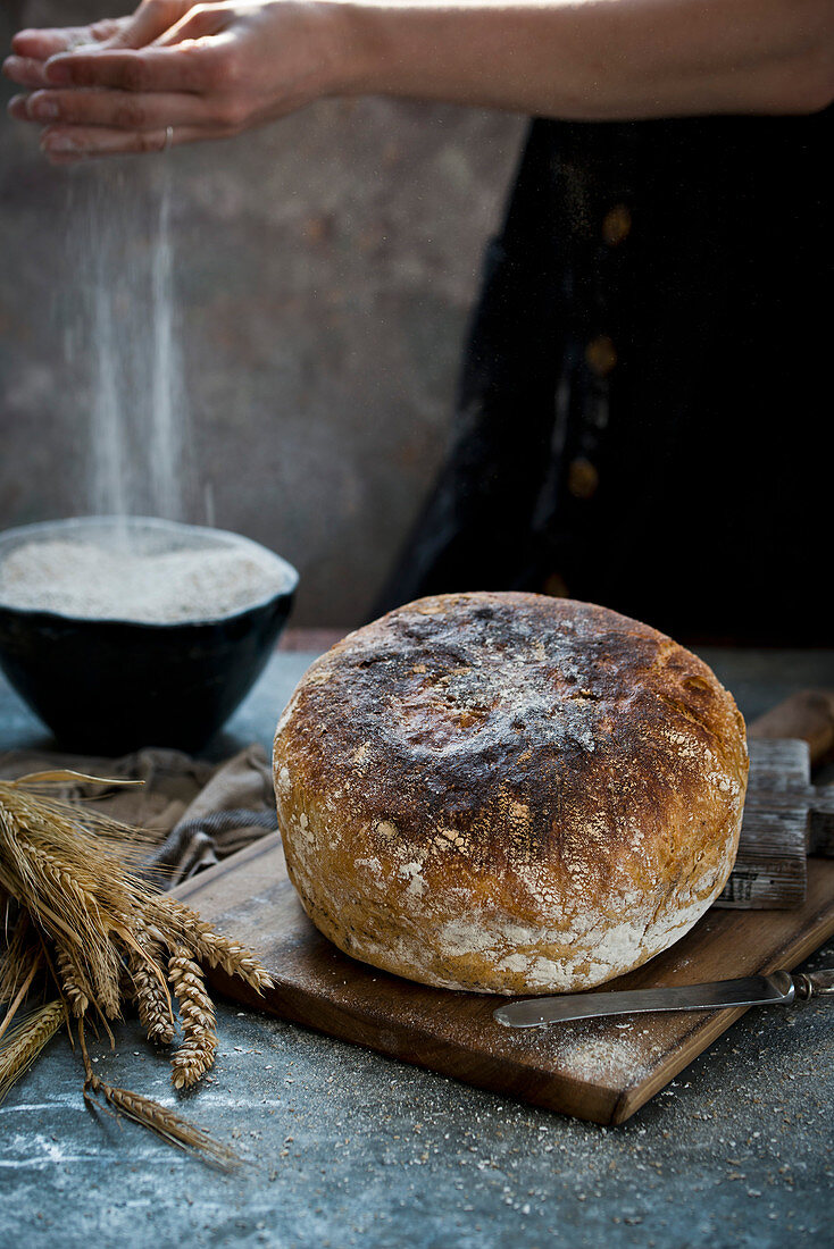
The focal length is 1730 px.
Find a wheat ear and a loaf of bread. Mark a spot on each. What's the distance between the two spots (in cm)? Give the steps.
Wheat ear: pixel (157, 1116), depth ≈ 71.6 cm
Loaf of bread: pixel (510, 791), depth ≈ 76.4 cm
Gap across the image ≈ 19.8 cm
Depth gap = 76.4 − 71.6 = 4.8 cm
Distance = √(gap across the image² + depth gap²) = √(19.8² + 4.8²) = 20.4 cm
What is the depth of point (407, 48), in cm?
93.9
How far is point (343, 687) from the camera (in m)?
0.840
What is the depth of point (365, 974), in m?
0.798
